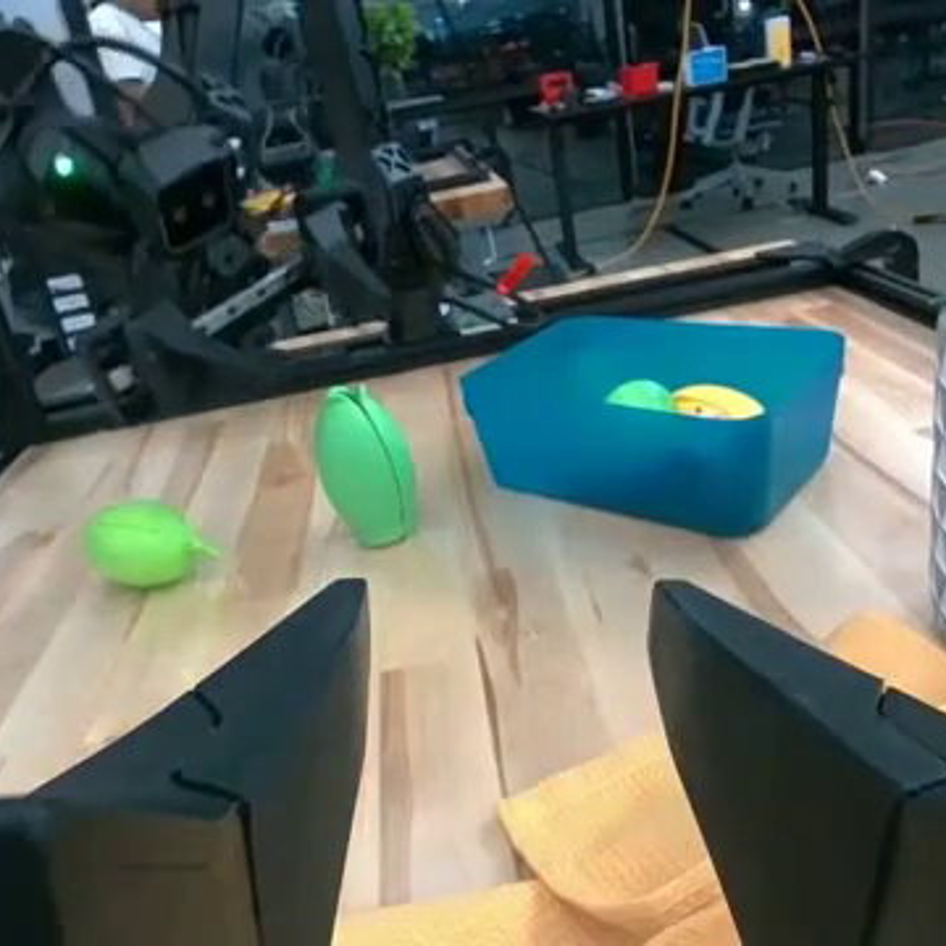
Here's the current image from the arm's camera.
how far sideways is the lime toy seen at (x=148, y=547) from the tool tip
Answer in m. Left 0.175 m
How far is the blue container seen at (x=702, y=474) from the end effector fingertips? Answer in m. Around 0.318 m
